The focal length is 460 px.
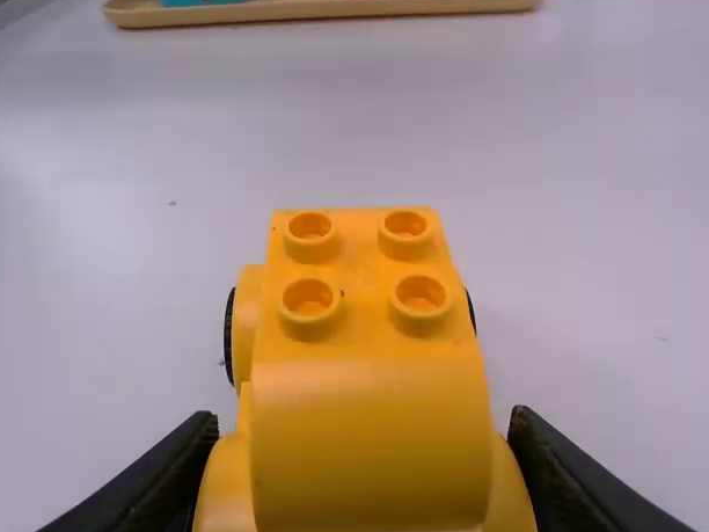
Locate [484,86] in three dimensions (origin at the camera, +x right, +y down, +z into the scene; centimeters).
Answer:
(7.8, -10.7, 26.9)

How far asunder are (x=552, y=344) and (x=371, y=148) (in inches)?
5.08

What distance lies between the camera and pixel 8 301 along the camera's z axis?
0.517ft

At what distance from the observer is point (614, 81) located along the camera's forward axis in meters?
0.27

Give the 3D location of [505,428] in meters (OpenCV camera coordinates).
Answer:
(0.039, 0.042, 0.116)

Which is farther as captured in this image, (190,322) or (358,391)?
(190,322)

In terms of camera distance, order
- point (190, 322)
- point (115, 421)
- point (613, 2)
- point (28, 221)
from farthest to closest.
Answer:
point (613, 2) > point (28, 221) > point (190, 322) > point (115, 421)

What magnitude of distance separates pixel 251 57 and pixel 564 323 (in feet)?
0.93

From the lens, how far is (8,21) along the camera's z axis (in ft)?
1.37

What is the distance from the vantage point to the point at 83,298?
0.516 ft

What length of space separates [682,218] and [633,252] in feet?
0.11

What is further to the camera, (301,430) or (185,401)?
(185,401)

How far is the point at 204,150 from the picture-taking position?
229 millimetres

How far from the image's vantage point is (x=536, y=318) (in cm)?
14.2

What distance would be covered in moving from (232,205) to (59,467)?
0.11 metres

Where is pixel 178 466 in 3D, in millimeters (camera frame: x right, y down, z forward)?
(-28, 32, 73)

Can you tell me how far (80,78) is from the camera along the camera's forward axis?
0.31 metres

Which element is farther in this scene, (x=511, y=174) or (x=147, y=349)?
(x=511, y=174)

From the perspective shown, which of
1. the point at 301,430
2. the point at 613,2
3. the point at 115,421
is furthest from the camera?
the point at 613,2

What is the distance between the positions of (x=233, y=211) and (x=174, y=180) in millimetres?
41

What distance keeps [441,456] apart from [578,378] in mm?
82

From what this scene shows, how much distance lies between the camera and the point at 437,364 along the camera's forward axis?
6.5 cm

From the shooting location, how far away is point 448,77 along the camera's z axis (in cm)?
28.2
